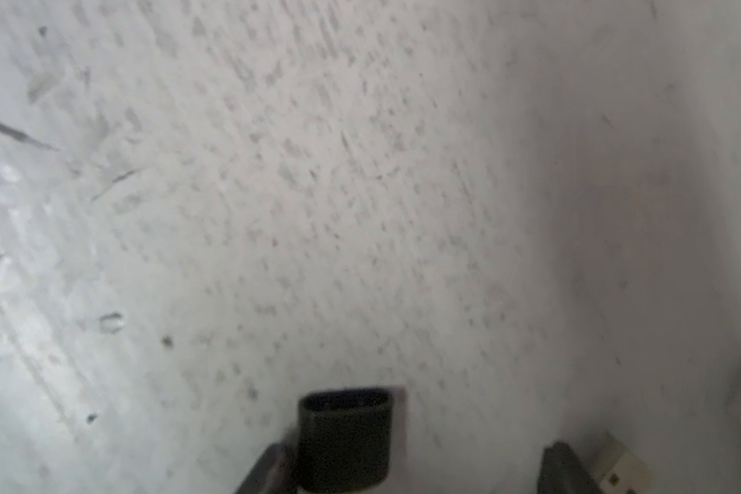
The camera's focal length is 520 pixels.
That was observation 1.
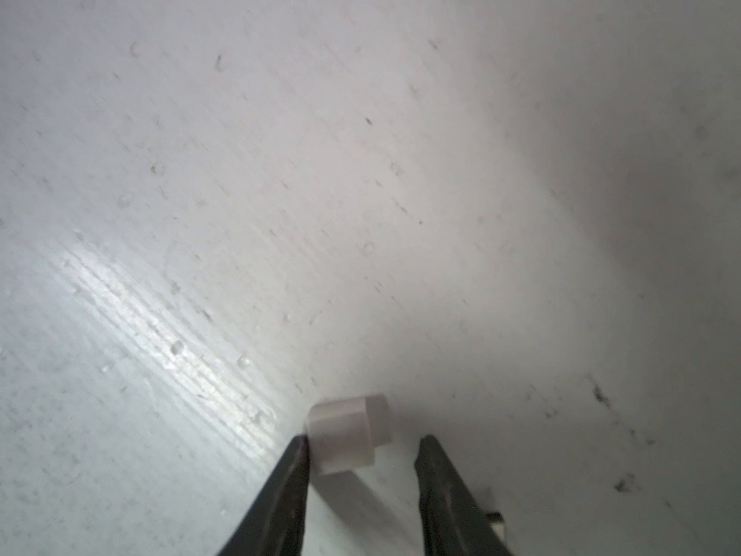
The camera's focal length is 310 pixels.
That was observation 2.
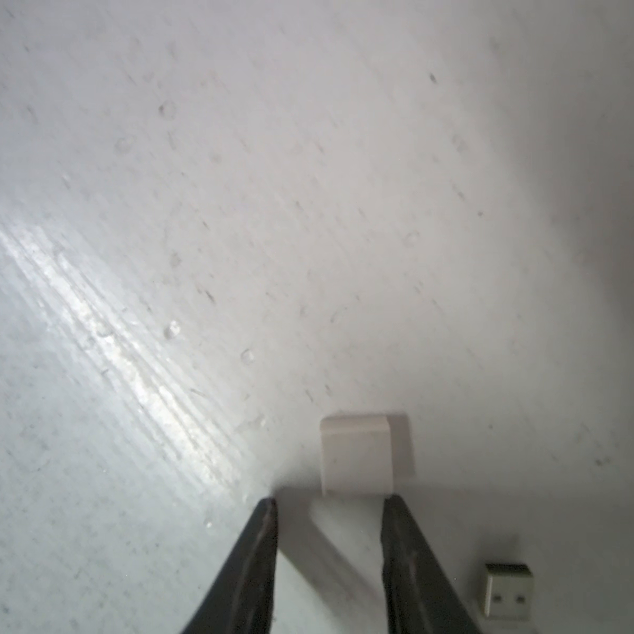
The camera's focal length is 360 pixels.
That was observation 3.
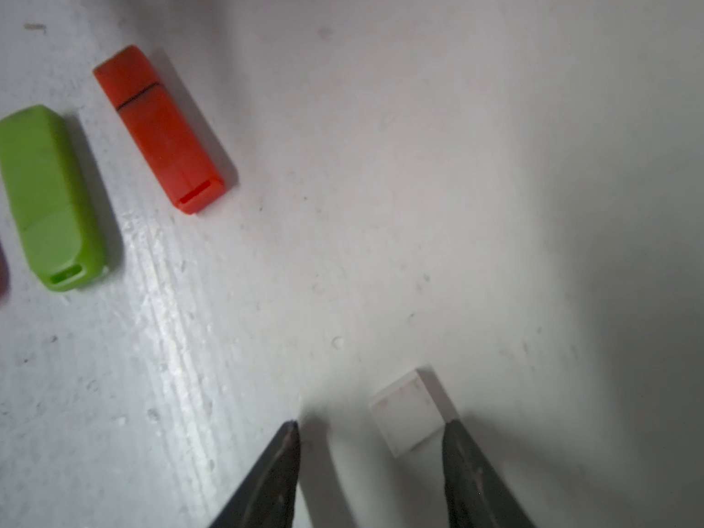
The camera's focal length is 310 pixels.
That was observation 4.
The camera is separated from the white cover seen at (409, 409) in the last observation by 4 in.
